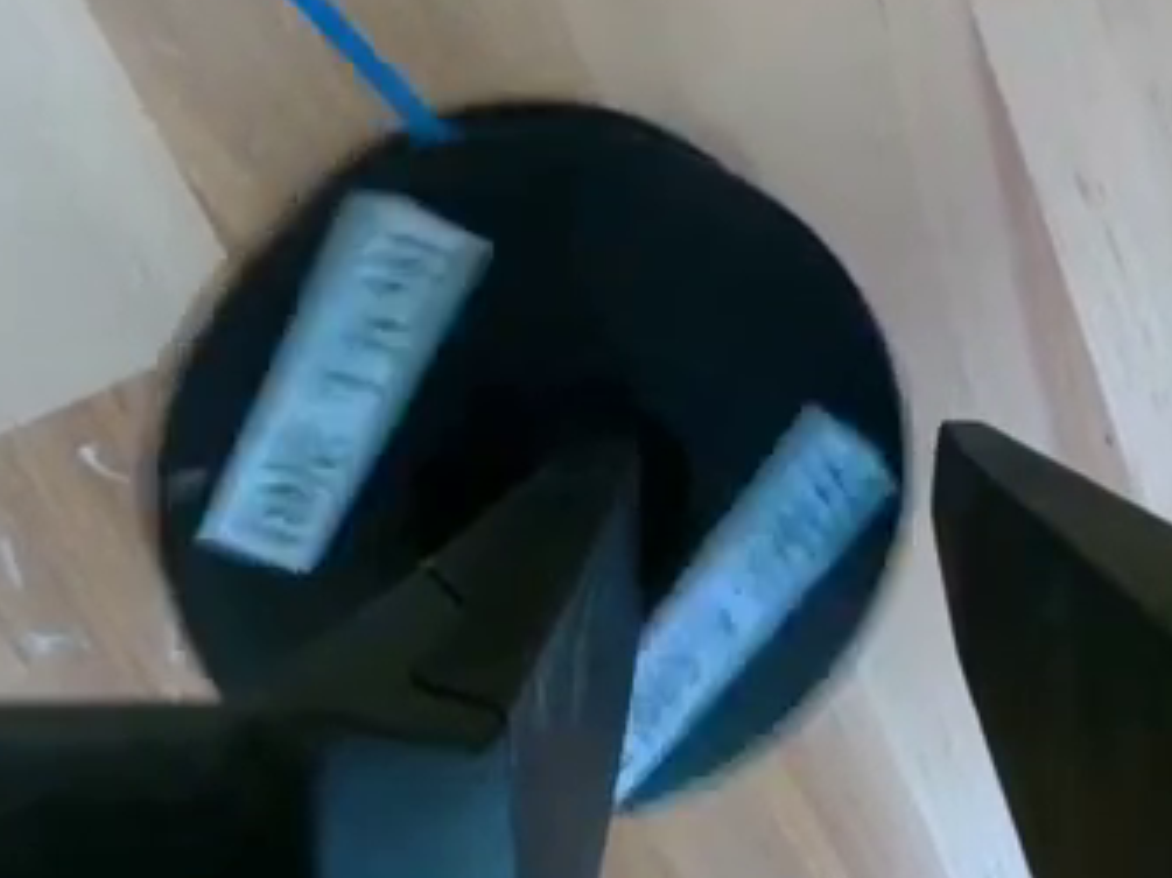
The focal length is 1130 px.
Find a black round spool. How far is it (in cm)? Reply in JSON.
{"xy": [669, 320], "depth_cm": 11.0}
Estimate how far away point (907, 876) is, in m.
0.142
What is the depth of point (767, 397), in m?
0.112
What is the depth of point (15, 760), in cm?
3.3
